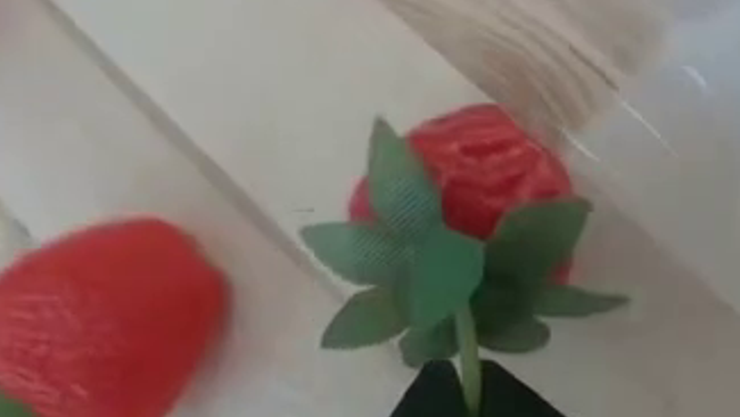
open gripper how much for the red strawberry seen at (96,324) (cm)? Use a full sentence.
A grasp on the red strawberry seen at (96,324) requires a jaw opening of about 3.7 centimeters.
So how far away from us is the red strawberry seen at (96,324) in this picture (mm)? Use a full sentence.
The range from the camera to the red strawberry seen at (96,324) is 124 millimeters.
